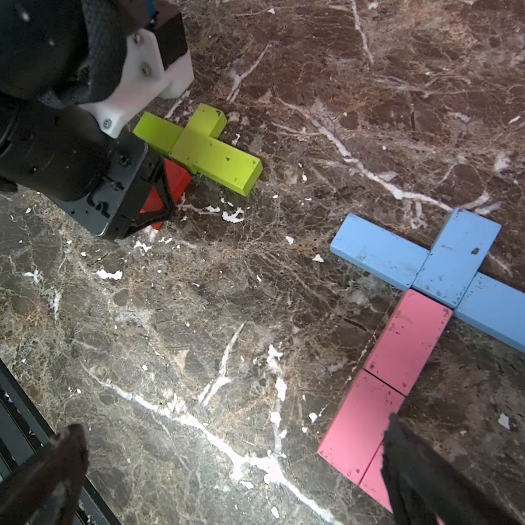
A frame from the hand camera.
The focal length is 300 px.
Prompt: Estimate the left/right move needed to align the gripper with the lime green block at pixel (155, 130). Measure in inches.
Response: left 3.2 inches

Prompt: Horizontal and vertical move so the jaws point at the red block at pixel (179, 177) in inches?
Response: left 2.1 inches / up 1.4 inches

Prompt: How far am I from the pink block at pixel (398, 358), measured at the fingertips in inches?
Response: around 5.8 inches

